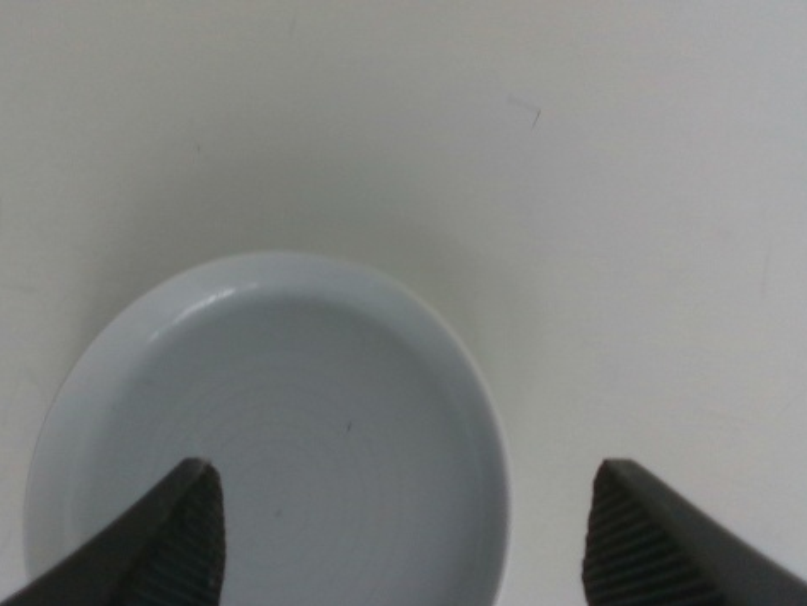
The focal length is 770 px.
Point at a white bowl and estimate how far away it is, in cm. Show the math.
Location: (275, 367)
Edges: (41, 433), (497, 433)
Span in the image = 497 - 41 = 456 px
True span ≈ 15.7 cm
Depth = focal length × true span / span in the image = 770 × 15.7 / 456 = 26.5 cm
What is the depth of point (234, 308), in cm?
29.3
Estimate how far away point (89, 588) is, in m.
0.079
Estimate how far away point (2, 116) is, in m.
0.347
